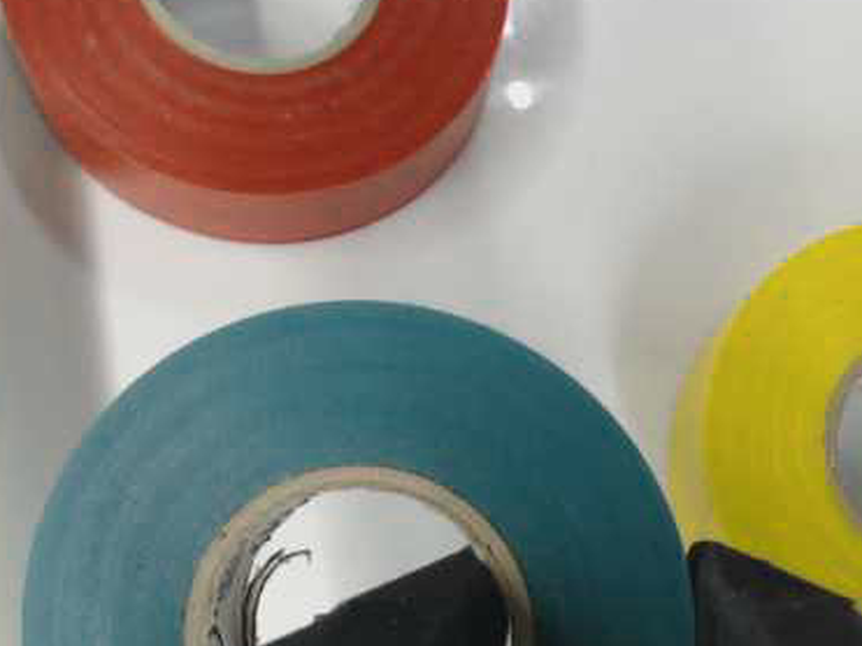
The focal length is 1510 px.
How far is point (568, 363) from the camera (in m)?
0.240
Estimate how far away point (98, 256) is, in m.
0.230
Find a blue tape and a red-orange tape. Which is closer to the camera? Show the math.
Blue tape: pixel (412, 389), depth ≈ 14.3 cm
Red-orange tape: pixel (310, 152), depth ≈ 21.9 cm
Compare the depths: 14.3 < 21.9
Answer: blue tape
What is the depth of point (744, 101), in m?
0.255
